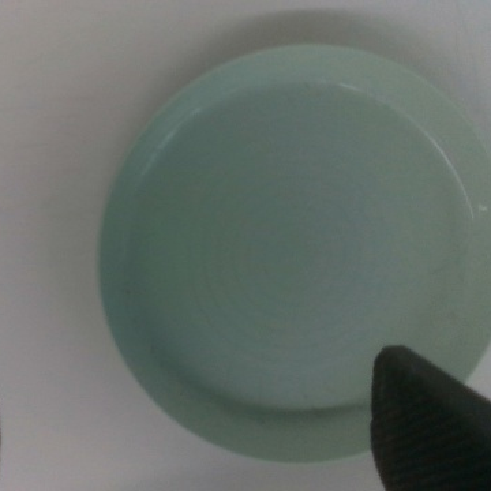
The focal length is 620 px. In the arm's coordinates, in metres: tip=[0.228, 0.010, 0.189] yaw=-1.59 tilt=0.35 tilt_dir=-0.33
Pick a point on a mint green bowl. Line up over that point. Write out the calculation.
Mint green bowl: pixel (306, 236)
Going straight down, the gripper lands at: (137, 303)
Error right in the image ~ 0.079 m
Error up in the image ~ 0.029 m
Image right, in the arm's axes = (cos(yaw), sin(yaw)) = (cos(-1.59), sin(-1.59)) = (-0.019, -1.000)
Image up, in the arm's axes = (-sin(yaw), cos(yaw)) = (1.000, -0.019)
Move = error right * image right + error up * image up = 0.079 * (-0.019, -1.000) + 0.029 * (1.000, -0.019) = (0.027, -0.080) m
Goal = tip + move = (0.228, 0.010) + (0.027, -0.080) = (0.255, -0.070) m
Distance to move = sqrt(0.027**2 + (-0.080)**2) = 0.084 m
Already lined up (within 0.02 m)? 0.084 >= 0.02, so no
